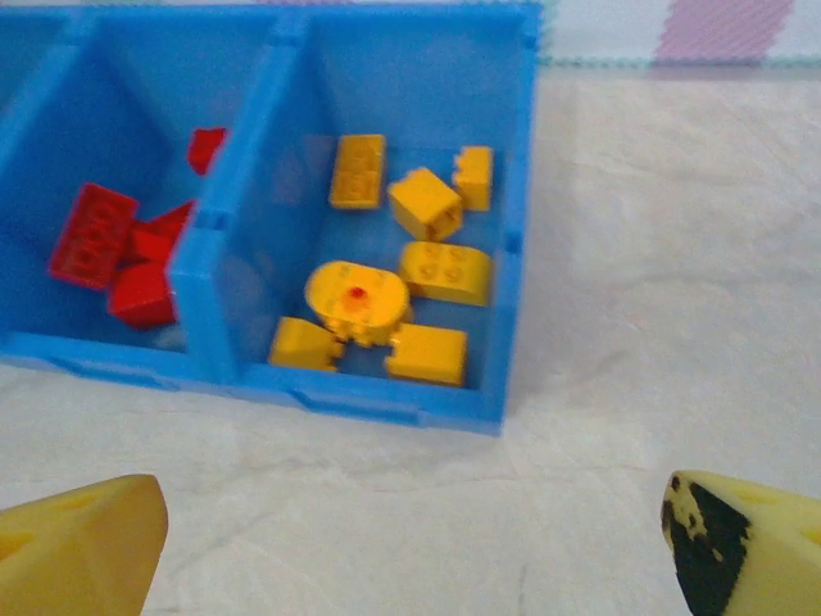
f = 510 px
Does reaching the blue tray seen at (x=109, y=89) mean moving the hand left or right?
Left.

Along the line the hand is pointing, how far ahead of the fingertips does the blue tray lie?
31.9 centimeters.

Tell me the up/down offset of the blue tray relative to the end effector's line of sight in the wrist image.
Up by 5.6 centimeters.

From the wrist camera view, how far is the yellow brick seen at (x=426, y=204) from the fingertips?
26.4 centimeters.

